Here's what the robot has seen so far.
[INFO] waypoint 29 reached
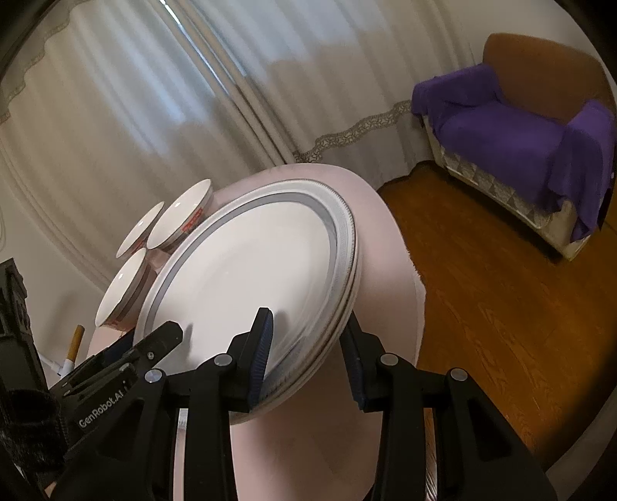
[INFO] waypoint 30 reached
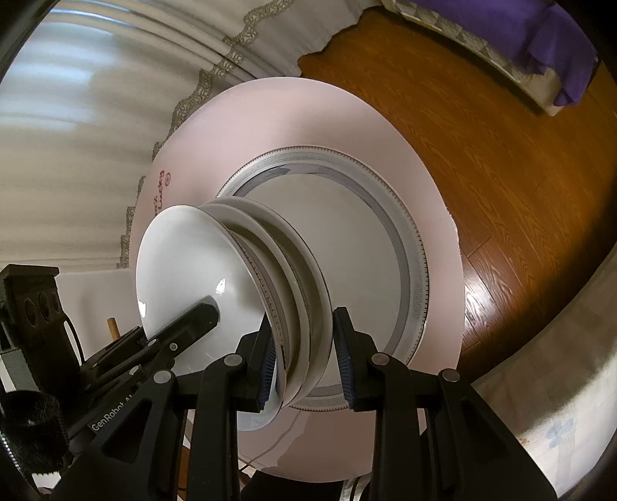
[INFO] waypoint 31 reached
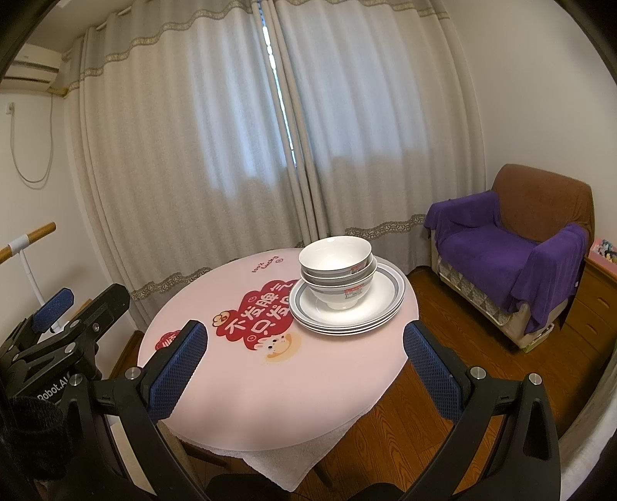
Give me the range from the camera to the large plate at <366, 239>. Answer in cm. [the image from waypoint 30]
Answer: 14.4 centimetres
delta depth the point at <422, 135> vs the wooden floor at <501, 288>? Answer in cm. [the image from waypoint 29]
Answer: 42.6 centimetres
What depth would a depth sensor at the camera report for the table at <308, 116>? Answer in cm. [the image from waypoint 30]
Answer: 17.6 centimetres
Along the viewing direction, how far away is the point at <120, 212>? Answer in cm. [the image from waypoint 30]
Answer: 92.3 centimetres
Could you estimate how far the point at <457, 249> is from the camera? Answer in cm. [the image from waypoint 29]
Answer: 78.6 centimetres
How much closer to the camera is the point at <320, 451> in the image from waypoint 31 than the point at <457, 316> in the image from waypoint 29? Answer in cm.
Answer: 43.3 centimetres
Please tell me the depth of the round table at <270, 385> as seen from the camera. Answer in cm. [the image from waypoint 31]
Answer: 27.9 centimetres
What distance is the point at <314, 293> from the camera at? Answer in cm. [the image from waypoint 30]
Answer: 11.4 centimetres
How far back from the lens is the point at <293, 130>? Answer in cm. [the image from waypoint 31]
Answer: 106.1 centimetres
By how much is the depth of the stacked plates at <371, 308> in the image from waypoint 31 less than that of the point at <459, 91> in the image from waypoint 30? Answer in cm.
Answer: 21.1 centimetres
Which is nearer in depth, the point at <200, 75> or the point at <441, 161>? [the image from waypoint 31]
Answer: The point at <200, 75>
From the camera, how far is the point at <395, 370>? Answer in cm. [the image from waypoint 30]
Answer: 7.1 centimetres
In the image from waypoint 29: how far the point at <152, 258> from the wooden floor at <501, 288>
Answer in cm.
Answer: 92.6 centimetres
